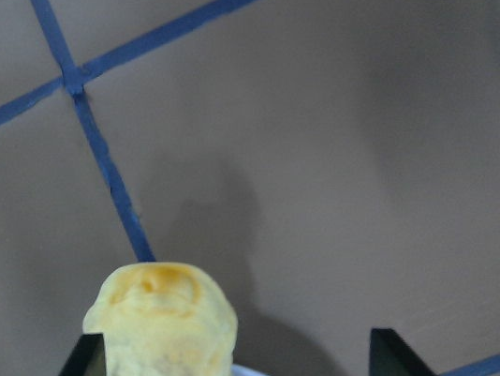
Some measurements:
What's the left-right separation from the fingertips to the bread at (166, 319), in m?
0.028 meters to the left

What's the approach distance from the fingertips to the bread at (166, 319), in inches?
About 1.3 inches

